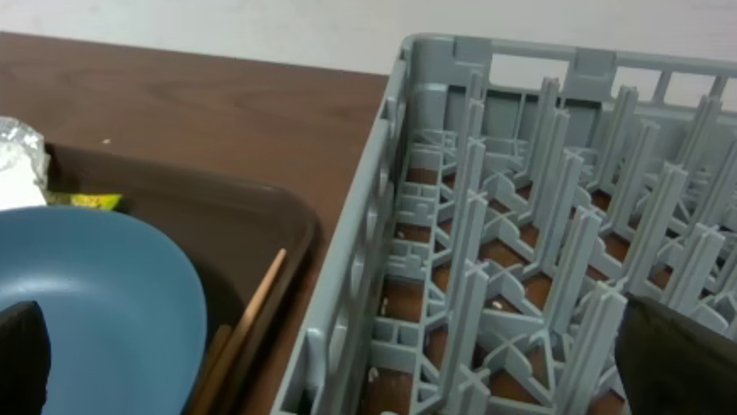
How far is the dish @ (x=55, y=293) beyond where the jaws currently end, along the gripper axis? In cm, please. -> Close to 17.6 cm.
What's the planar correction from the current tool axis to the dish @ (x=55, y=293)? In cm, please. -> It's 16.2 cm left and 13.6 cm down.
